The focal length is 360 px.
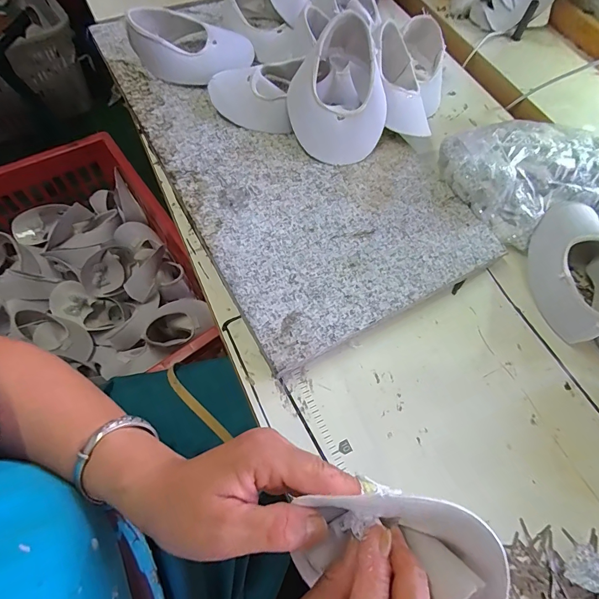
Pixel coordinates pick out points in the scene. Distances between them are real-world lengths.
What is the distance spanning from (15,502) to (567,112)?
0.769 meters

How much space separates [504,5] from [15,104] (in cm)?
147.7

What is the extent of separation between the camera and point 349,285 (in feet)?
1.243

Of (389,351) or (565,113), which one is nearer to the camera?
(389,351)

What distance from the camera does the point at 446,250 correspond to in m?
0.408

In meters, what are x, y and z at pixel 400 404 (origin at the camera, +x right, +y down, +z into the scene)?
(0.098, 0.102, 0.354)

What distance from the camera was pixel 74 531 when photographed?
0.680 ft

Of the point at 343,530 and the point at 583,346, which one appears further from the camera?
the point at 583,346

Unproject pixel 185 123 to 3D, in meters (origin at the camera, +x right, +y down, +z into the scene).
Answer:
(-0.145, -0.225, 0.466)

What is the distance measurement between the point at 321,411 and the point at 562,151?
0.424 m

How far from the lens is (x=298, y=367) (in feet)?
1.182

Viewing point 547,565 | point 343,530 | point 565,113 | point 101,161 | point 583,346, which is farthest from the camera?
point 101,161

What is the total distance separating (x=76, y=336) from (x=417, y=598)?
0.847 m

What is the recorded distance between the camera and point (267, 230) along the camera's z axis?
402 millimetres

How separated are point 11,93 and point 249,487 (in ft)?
5.246

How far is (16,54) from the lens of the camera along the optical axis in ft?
3.960

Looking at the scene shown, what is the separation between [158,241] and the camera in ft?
2.976

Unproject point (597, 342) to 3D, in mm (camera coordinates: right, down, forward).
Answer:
(323, 46, 394)

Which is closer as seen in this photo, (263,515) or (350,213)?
(263,515)

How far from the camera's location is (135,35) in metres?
0.463

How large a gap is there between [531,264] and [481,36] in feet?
1.553

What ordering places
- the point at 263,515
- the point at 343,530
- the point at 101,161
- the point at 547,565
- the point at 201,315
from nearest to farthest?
the point at 263,515, the point at 343,530, the point at 547,565, the point at 201,315, the point at 101,161

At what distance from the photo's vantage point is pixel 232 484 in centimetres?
19.6
